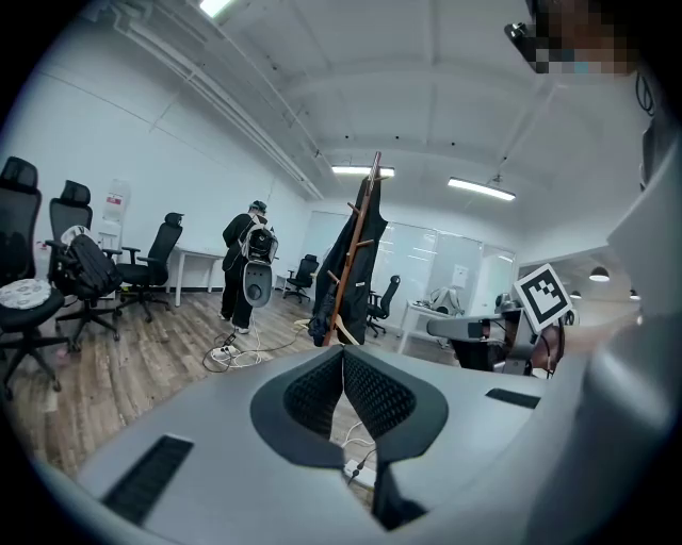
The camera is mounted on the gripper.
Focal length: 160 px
At which pixel can you see a coat stand, and how far away, in centimeters?
355,245, 85cm
Find the depth of the spot at pixel 325,365. Use centimeters.
About 9cm
